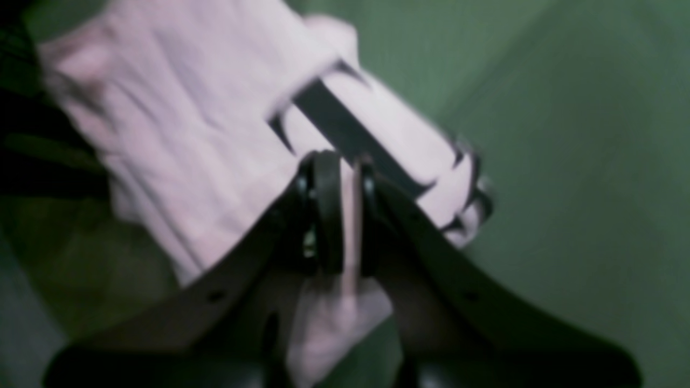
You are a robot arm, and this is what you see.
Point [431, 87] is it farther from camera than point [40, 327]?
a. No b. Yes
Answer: a.
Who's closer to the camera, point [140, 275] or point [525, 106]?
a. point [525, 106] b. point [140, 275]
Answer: a.
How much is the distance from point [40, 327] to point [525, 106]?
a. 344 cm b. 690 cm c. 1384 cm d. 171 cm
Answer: d.
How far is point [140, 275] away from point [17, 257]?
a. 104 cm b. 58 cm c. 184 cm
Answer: b.
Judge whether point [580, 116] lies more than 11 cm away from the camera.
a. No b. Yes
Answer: b.
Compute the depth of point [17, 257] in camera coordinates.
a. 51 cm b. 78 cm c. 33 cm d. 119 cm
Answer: d.
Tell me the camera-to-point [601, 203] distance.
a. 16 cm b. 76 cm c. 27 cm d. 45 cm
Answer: a.
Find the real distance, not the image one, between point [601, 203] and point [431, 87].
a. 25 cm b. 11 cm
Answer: b.
